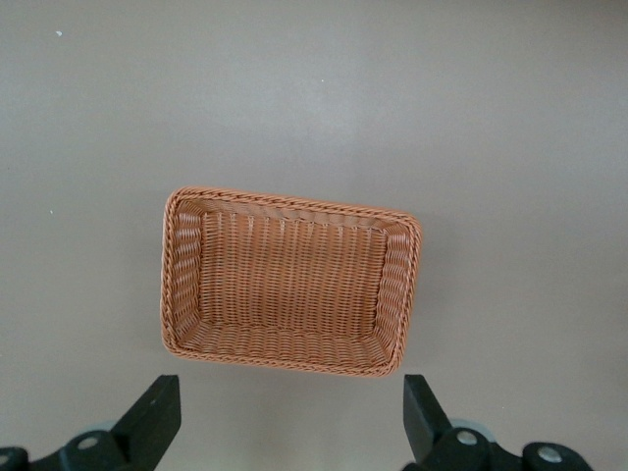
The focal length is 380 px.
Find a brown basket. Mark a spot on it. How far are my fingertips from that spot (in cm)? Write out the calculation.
Where the fingertips would meet: at (293, 383), depth ≈ 16.4 cm
Brown basket: at (286, 203), depth ≈ 50.2 cm
Forward = object depth - fingertip depth = 50.2 - 16.4 = 33.8 cm
Right of the fingertips ≈ -3.0 cm
Down from the fingertips ≈ -11.0 cm
Total distance = √(forward² + right² + down²) = √(33.8² + (-3.0)² + (-11.0)²) = 35.7 cm
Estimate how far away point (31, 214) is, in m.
0.550
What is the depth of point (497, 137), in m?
0.544
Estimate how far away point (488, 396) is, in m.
0.627
